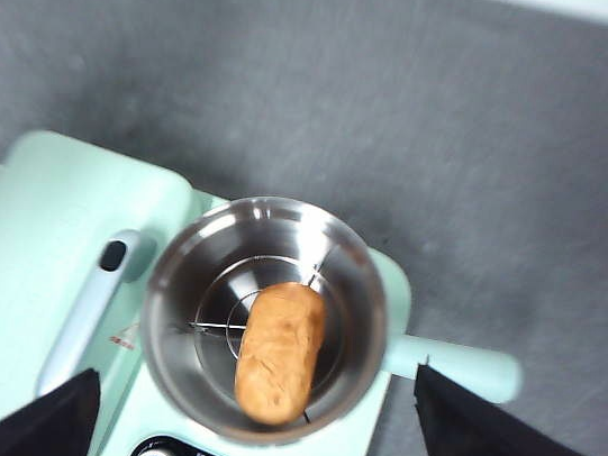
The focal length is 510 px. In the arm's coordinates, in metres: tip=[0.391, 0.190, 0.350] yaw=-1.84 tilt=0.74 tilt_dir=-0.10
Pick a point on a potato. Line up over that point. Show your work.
Potato: at (282, 339)
Going straight down, the gripper lands at: (303, 423)
Offset right in the picture ≈ -0.012 m
Offset up in the picture ≈ 0.048 m
Picture right, in the arm's axes = (cos(yaw), sin(yaw)) = (cos(-1.84), sin(-1.84)) = (-0.266, -0.964)
Picture up, in the arm's axes = (-sin(yaw), cos(yaw)) = (0.964, -0.266)
Move = offset right * picture right + offset up * picture up = -0.012 * (-0.266, -0.964) + 0.048 * (0.964, -0.266) = (0.049, -0.001) m
Target = tip + move = (0.391, 0.190) + (0.049, -0.001) = (0.440, 0.189) m
Length of the move = sqrt(0.049^2 + (-0.001)^2) = 0.049 m
Lined up already (within 0.02 m)? 0.049 >= 0.02, so no
